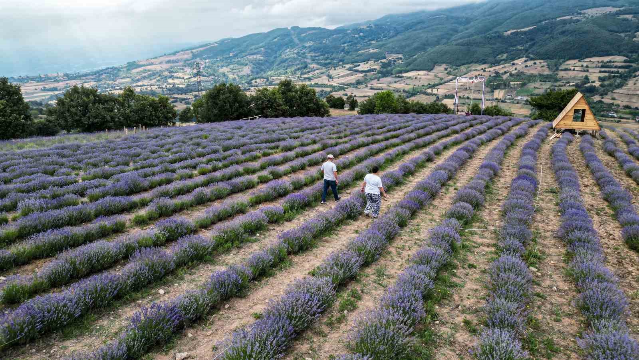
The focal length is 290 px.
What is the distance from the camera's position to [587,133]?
2298 centimetres

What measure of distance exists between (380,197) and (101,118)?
3056 cm

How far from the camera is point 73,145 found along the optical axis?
1375 centimetres

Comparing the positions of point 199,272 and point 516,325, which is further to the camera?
point 199,272

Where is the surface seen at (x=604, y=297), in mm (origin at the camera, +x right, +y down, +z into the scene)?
(3896, 1595, 3990)

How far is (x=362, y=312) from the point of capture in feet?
13.4

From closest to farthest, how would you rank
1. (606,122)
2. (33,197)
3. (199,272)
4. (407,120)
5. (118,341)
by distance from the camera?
(118,341) → (199,272) → (33,197) → (407,120) → (606,122)

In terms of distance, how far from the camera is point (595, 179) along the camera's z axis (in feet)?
36.2

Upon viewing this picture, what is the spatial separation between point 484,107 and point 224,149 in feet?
144

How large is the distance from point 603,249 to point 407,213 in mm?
3941

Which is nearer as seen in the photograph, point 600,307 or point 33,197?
point 600,307

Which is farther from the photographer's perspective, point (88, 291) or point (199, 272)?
point (199, 272)

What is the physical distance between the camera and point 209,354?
3285 millimetres

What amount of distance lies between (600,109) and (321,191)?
7891 centimetres

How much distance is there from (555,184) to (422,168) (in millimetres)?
4570

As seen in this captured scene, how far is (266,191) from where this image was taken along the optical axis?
8430mm

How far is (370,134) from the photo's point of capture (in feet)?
62.2

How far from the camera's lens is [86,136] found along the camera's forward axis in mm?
19438

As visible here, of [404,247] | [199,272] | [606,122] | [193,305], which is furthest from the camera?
[606,122]

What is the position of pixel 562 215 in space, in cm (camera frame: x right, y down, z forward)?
(630, 91, 759)

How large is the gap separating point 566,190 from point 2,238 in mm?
13575

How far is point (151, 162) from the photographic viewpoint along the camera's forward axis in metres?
11.1

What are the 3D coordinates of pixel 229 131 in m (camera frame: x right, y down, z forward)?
(-5.84, -3.15, 18.95)
